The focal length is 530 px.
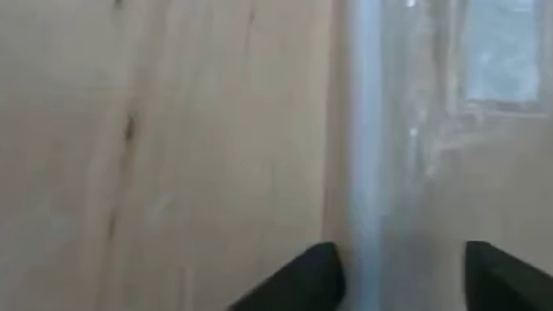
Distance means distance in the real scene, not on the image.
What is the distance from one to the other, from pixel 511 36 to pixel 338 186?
0.053 m

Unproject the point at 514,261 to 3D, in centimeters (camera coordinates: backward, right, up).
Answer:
(-8.9, 4.2, -1.9)

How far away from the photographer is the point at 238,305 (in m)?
0.075

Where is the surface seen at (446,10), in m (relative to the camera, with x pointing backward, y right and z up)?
(-0.108, 0.036, 0.031)

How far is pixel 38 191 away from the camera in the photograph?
3.53 inches

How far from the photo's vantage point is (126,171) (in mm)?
90

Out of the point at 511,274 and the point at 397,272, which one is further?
the point at 397,272

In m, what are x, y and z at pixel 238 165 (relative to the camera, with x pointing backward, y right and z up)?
(-0.094, -0.006, -0.002)

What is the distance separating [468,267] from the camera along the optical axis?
9.7cm

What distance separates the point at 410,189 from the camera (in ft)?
0.350

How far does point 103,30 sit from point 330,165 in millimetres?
45

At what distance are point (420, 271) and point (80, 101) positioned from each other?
0.235 ft

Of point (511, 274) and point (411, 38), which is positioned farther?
point (411, 38)

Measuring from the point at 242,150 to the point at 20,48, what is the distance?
0.038m

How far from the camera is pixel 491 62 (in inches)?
4.37

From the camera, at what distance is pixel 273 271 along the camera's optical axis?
9.7 centimetres

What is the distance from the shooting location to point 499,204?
11.1 cm

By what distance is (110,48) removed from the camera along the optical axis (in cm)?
8.9

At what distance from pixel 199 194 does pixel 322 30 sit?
1.45 inches
